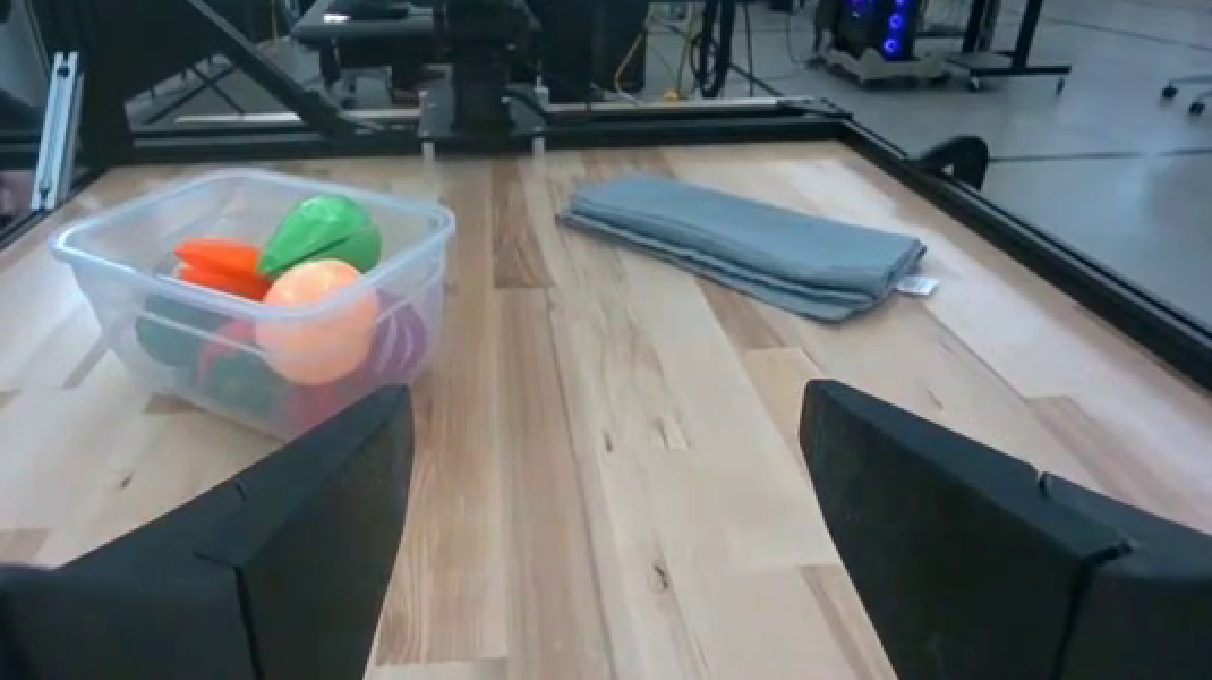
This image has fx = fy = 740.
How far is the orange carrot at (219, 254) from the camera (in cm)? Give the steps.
Real size ≈ 3.7 cm
Edges: (179, 245), (256, 263)
Size in the image = √((256 - 179)² + (263 - 245)²) = 79 px
Depth = focal length · real size / size in the image = 740 · 3.7 / 79 = 34.7 cm
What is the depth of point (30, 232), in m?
0.569
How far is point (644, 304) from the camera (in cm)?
45.5
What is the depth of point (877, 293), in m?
0.442
